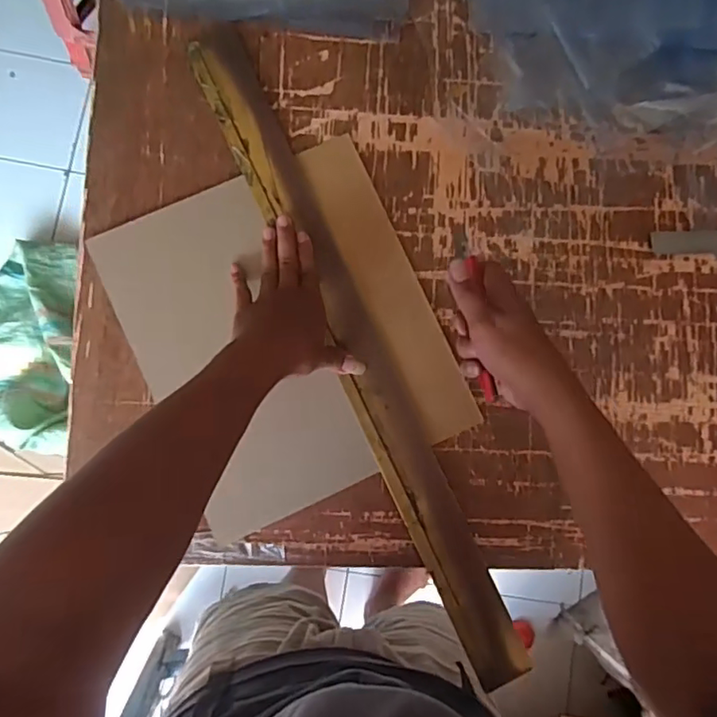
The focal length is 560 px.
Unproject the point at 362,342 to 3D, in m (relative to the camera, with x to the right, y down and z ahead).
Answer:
(0.005, -0.016, 0.584)

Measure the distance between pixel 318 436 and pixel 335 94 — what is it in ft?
1.238

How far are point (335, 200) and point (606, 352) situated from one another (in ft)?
1.090

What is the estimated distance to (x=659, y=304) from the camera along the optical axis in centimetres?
61.7

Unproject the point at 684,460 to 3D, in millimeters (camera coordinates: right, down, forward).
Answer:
(349, 109, 602)

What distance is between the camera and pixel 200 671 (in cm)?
58.8

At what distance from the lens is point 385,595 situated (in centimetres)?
145.9

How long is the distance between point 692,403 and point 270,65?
58.7 centimetres

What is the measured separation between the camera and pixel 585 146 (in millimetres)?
629

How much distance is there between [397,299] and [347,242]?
80 millimetres

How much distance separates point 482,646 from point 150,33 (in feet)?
2.405

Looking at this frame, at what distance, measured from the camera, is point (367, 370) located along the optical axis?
58.1cm

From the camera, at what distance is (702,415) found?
0.608 m

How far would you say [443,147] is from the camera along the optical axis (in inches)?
24.43

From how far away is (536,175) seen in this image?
24.53 inches

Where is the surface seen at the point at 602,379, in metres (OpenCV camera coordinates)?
(0.260, 0.022, 0.602)

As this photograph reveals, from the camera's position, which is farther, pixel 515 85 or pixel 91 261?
pixel 515 85

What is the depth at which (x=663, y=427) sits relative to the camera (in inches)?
23.78

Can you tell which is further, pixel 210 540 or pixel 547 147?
pixel 547 147

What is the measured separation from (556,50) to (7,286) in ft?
4.645
